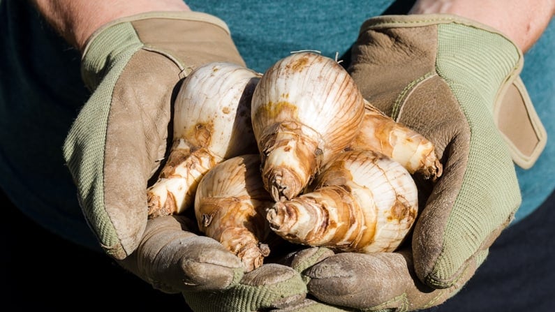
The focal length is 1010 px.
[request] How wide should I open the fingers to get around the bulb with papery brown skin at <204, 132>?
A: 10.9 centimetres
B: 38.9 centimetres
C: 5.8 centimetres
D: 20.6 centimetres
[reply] C
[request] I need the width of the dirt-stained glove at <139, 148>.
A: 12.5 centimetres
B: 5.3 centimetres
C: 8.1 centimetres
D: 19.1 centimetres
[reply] A
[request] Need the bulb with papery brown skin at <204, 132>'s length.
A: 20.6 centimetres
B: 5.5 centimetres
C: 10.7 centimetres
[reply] C
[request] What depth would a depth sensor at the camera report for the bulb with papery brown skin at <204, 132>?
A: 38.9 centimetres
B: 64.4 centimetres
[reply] B
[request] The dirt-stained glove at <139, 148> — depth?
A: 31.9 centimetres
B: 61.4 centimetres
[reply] B
